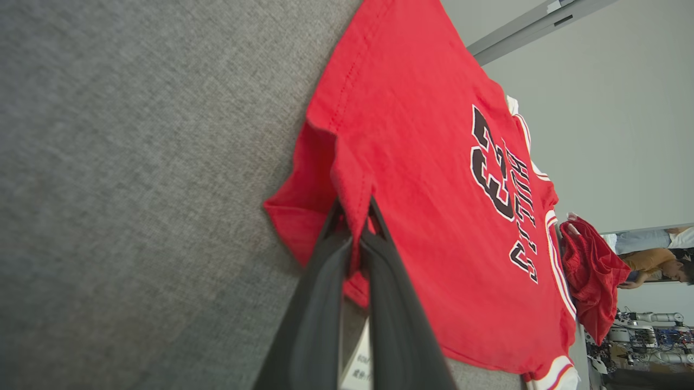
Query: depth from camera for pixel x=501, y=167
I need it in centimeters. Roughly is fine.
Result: About 26 cm from the camera.
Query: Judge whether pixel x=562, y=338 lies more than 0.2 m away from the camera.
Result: Yes
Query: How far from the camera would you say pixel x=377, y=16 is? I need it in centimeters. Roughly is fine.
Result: The depth is 16 cm.
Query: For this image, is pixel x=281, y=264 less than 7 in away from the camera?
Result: Yes
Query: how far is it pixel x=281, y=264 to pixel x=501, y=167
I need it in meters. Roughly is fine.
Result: ~0.25 m
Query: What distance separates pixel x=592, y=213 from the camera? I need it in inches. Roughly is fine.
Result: I'd estimate 39 in.
